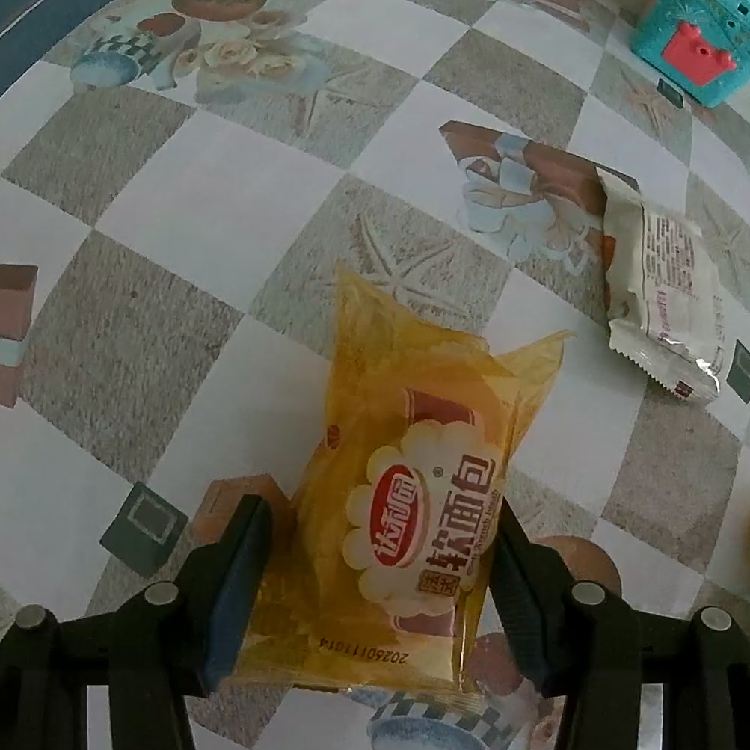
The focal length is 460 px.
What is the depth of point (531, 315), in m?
0.147
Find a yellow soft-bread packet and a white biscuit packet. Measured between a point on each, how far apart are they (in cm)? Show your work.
Yellow soft-bread packet: at (374, 588), depth ≈ 8.7 cm
White biscuit packet: at (661, 274), depth ≈ 13.8 cm
Difference in the image plane ≈ 13.2 cm
Depth difference = 13.8 - 8.7 = 5.1 cm
Distance = √(difference in the image plane² + depth difference²) = √(13.2² + 5.1²) = 14.2 cm
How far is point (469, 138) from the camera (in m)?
0.158
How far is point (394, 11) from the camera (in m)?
0.169
